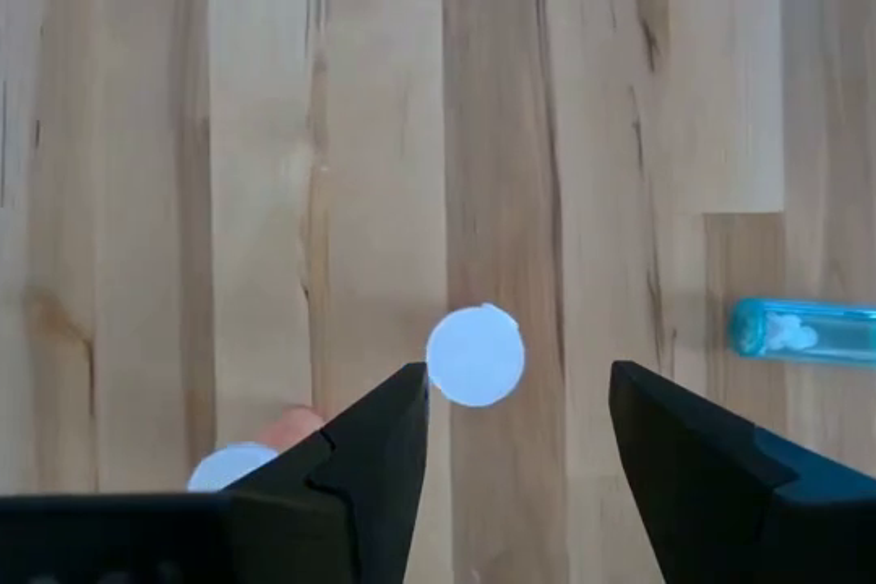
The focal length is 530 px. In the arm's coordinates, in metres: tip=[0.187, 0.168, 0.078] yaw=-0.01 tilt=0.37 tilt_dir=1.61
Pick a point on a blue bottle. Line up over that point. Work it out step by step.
Blue bottle: pixel (833, 334)
Going straight down, the gripper lands at: (519, 366)
Gap right in the picture ~ 0.121 m
Gap up in the picture ~ 0.005 m
Picture right, in the arm's axes = (cos(yaw), sin(yaw)) = (cos(-0.01), sin(-0.01)) = (1.000, -0.010)
Picture up, in the arm's axes = (-sin(yaw), cos(yaw)) = (0.010, 1.000)
Move = gap right * picture right + gap up * picture up = 0.121 * (1.000, -0.010) + 0.005 * (0.010, 1.000) = (0.121, 0.004) m
New position = tip + move = (0.187, 0.168) + (0.121, 0.004) = (0.308, 0.172) m
Distance to move = sqrt(0.121**2 + 0.004**2) = 0.121 m
Lined up before moving (within 0.02 m)? 0.121 >= 0.02, so no
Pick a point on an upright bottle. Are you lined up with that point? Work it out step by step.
Upright bottle: pixel (476, 356)
Going straight down, the gripper lands at: (519, 366)
Gap right in the picture ~ -0.011 m
Gap up in the picture ~ 0.003 m
Picture right, in the arm's axes = (cos(yaw), sin(yaw)) = (cos(-0.01), sin(-0.01)) = (1.000, -0.010)
Picture up, in the arm's axes = (-sin(yaw), cos(yaw)) = (0.010, 1.000)
Move = gap right * picture right + gap up * picture up = -0.011 * (1.000, -0.010) + 0.003 * (0.010, 1.000) = (-0.011, 0.003) m
New position = tip + move = (0.187, 0.168) + (-0.011, 0.003) = (0.176, 0.171) m
Distance to move = sqrt((-0.011)**2 + 0.003**2) = 0.011 m
Lined up (within 0.02 m)? 0.011 < 0.02, so yes
